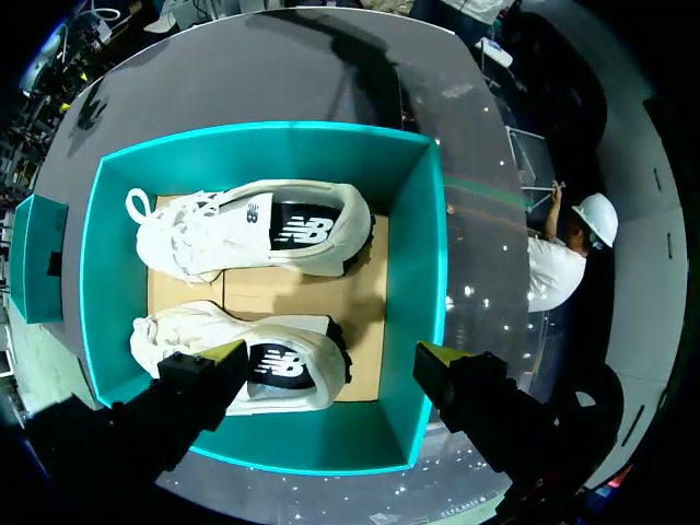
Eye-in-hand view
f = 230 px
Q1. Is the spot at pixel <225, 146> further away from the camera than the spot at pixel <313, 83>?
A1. No.

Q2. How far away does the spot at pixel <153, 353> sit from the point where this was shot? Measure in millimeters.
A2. Roughly 183 mm from the viewpoint.

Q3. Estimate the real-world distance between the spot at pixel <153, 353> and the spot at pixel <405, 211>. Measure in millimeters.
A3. Approximately 328 mm.

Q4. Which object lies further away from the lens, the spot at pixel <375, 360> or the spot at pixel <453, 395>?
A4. The spot at pixel <375, 360> is deeper.

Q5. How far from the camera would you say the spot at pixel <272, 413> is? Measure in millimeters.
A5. I'd say 225 mm.

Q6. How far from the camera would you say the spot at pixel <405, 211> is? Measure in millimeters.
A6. It's 237 mm away.

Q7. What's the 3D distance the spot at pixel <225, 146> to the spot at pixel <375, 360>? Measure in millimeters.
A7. About 300 mm.

